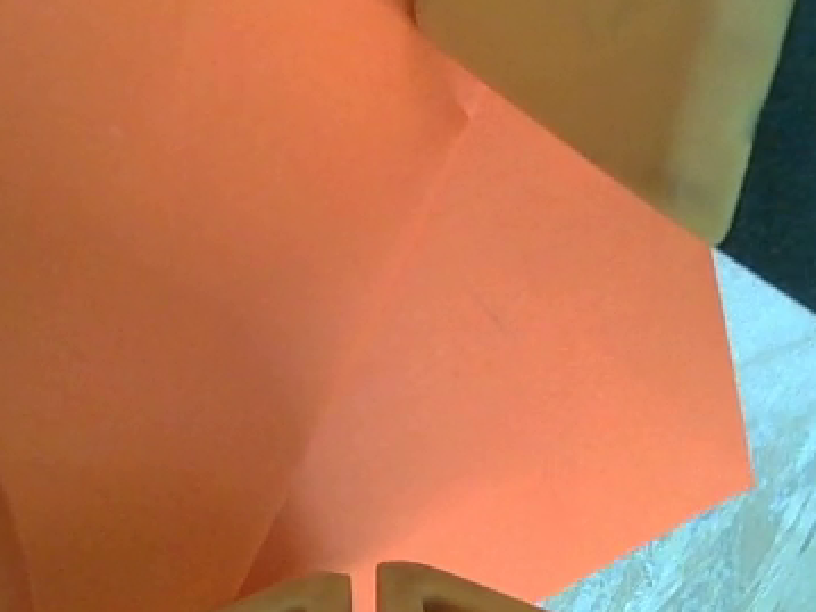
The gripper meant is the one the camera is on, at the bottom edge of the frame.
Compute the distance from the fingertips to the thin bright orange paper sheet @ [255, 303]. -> Looks like 3.8 cm.
